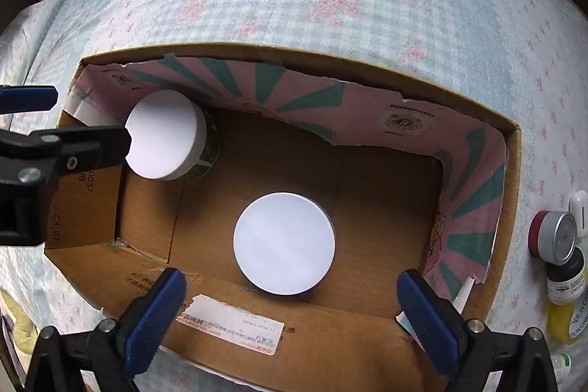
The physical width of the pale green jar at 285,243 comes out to 7 cm.
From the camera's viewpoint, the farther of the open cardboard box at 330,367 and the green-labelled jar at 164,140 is the green-labelled jar.
